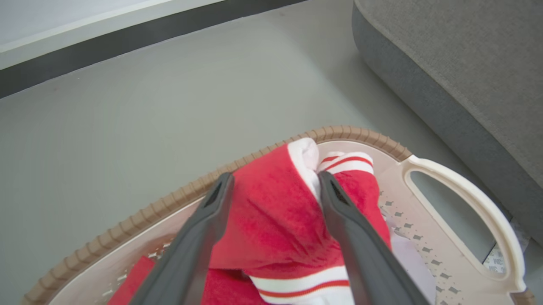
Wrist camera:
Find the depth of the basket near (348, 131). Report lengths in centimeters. 16.7
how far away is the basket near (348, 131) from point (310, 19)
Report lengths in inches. 16.9
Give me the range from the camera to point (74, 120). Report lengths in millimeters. 311
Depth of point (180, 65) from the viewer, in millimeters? 376
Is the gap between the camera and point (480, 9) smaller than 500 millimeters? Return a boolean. True
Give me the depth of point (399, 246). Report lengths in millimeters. 202
